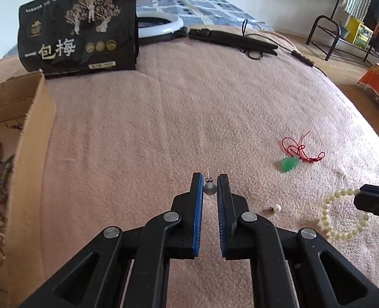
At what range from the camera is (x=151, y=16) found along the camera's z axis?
45.5 cm

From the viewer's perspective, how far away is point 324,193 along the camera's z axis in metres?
0.189

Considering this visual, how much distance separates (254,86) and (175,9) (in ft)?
1.813

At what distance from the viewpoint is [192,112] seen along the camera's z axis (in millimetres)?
244

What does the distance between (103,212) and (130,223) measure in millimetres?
29

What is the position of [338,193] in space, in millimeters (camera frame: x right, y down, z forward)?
(186, 58, 188)

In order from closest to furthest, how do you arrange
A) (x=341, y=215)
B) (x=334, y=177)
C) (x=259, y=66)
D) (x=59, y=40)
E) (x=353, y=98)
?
1. (x=341, y=215)
2. (x=334, y=177)
3. (x=59, y=40)
4. (x=259, y=66)
5. (x=353, y=98)

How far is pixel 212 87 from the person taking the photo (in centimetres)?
28.2

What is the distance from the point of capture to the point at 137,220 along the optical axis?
16.2 cm

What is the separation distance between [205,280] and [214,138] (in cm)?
15.4

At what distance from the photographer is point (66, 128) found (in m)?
0.210

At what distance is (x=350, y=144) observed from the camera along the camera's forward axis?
0.240 meters

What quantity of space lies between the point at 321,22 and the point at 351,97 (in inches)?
38.87

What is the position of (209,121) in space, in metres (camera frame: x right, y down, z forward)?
(0.024, -0.040, 0.237)

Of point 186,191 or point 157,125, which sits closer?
point 186,191

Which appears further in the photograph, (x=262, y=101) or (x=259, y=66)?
(x=259, y=66)

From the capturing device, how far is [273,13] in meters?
1.352

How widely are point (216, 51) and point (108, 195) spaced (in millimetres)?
341

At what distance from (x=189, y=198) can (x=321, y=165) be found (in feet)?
0.681

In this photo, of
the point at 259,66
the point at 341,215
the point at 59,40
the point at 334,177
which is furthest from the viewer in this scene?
the point at 259,66

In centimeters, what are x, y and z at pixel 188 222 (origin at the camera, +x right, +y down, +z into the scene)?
(-0.1, 3.1, 8.3)

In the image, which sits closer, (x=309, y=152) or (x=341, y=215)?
(x=341, y=215)

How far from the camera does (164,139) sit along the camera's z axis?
21.7 centimetres
